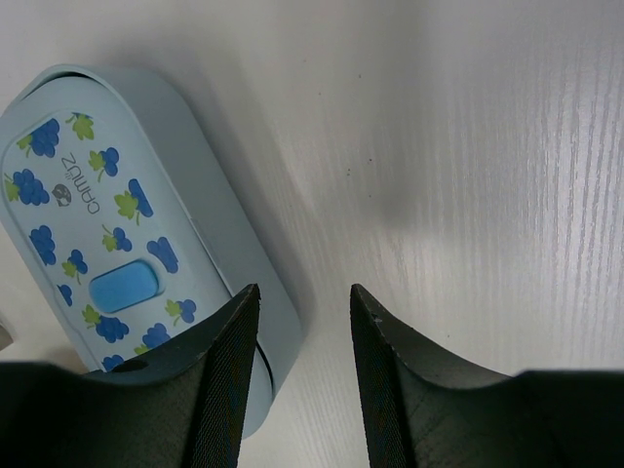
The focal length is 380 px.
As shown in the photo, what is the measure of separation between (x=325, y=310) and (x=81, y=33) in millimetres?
195

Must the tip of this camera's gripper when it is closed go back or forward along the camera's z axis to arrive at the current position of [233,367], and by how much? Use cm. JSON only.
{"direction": "back", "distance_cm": 5.4}

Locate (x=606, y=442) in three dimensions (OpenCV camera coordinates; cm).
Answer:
(2.4, 1.7, 3.0)

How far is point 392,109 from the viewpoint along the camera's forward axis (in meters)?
0.158

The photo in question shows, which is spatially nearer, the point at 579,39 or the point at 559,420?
the point at 559,420

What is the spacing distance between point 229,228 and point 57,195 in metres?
0.081

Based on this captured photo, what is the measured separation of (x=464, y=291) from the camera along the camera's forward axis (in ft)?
0.579

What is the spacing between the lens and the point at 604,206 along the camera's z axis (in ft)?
0.471

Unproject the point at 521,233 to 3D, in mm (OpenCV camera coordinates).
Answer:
(87, -2, 158)

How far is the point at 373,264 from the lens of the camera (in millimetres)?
188

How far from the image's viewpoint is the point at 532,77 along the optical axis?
0.136 m

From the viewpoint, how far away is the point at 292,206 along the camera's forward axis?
192mm

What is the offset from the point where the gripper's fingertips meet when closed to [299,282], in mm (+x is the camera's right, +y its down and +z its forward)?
(-3, 4, 59)

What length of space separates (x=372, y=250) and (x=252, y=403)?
0.093 metres

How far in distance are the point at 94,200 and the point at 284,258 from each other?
0.094 metres

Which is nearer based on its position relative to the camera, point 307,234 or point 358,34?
point 358,34

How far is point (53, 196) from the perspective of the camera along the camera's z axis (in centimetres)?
17.7

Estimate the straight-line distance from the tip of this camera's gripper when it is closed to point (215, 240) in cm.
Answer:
4.8

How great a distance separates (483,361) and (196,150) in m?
0.172

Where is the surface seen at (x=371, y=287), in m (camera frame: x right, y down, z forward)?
(0.030, 0.025, 0.193)

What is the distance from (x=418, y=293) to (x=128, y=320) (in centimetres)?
14.4

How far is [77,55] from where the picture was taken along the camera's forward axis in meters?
0.203

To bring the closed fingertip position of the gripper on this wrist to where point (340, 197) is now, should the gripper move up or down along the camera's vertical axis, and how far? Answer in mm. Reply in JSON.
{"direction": "up", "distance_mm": 39}

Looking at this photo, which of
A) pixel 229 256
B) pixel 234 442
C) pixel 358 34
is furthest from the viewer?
pixel 229 256

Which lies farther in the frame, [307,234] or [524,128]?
[307,234]

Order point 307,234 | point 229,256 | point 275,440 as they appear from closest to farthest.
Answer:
1. point 229,256
2. point 307,234
3. point 275,440

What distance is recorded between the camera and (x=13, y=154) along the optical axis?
6.94 inches
